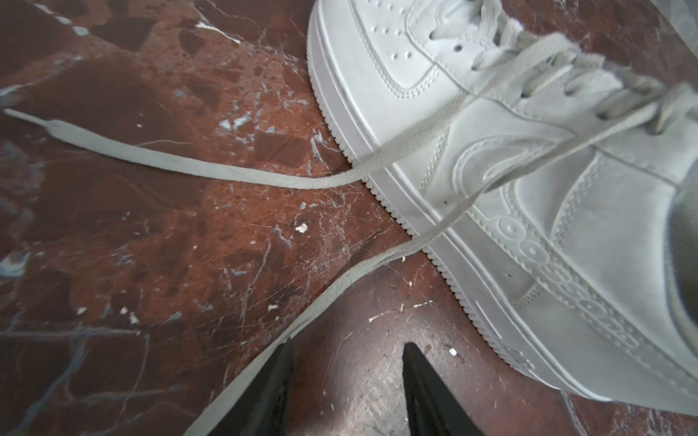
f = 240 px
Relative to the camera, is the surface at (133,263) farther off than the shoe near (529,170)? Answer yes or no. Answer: yes
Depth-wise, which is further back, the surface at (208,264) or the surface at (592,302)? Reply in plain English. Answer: The surface at (208,264) is further.
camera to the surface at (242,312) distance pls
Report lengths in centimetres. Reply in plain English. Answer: It's about 12.4 cm away.
